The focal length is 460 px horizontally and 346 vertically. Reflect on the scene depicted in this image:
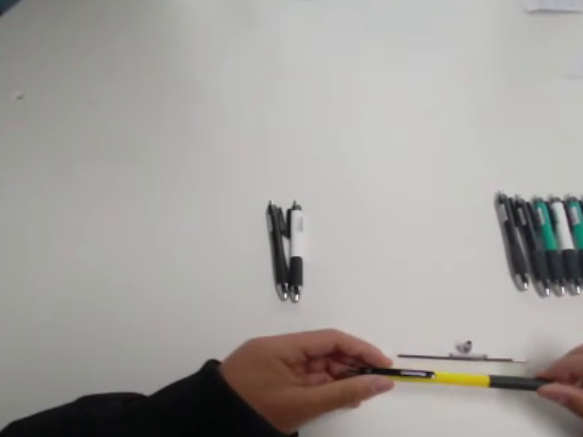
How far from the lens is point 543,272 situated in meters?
0.35

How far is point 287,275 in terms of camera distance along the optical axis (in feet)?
1.25

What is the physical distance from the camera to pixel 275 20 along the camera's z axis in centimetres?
81.0

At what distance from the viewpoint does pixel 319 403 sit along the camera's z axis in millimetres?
244

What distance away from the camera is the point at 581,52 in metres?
0.64

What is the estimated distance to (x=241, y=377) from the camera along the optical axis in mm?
246

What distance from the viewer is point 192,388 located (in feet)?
0.89
